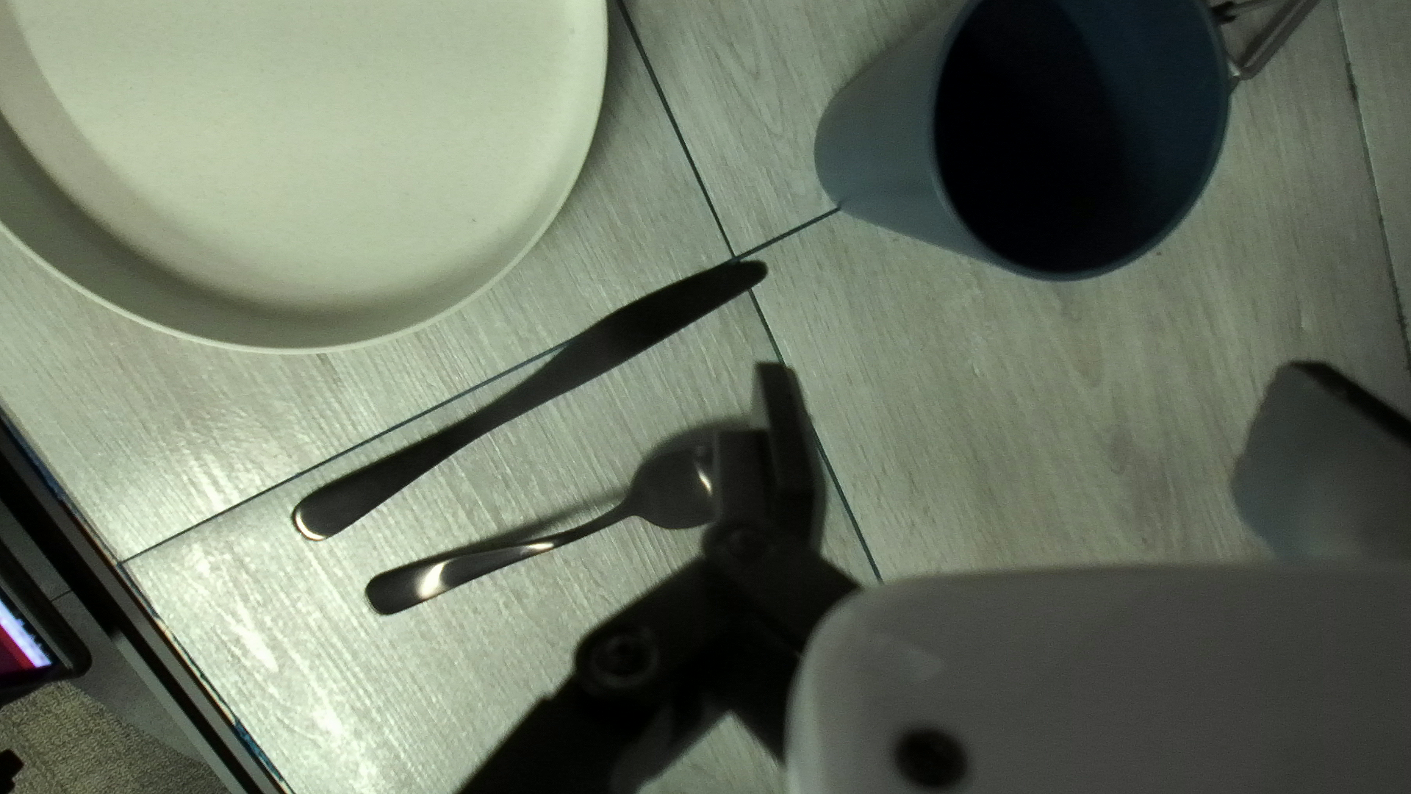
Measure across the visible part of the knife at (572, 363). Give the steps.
Real size ≈ 23.8 cm
Opposite edges: (297, 527), (747, 261)
Size in the image = √((747 − 297)² + (527 − 261)²) = 523 px
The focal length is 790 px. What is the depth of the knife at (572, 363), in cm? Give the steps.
Distance from the camera = focal length × real size ÷ size in the image = 790 × 23.8 ÷ 523 = 36.0 cm
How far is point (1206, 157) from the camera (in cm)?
21.8
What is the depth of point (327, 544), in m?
0.364
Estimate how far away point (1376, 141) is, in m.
0.393
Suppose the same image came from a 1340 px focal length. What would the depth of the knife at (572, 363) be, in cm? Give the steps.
Distance from the camera = focal length × real size ÷ size in the image = 1340 × 23.8 ÷ 523 = 61.0 cm
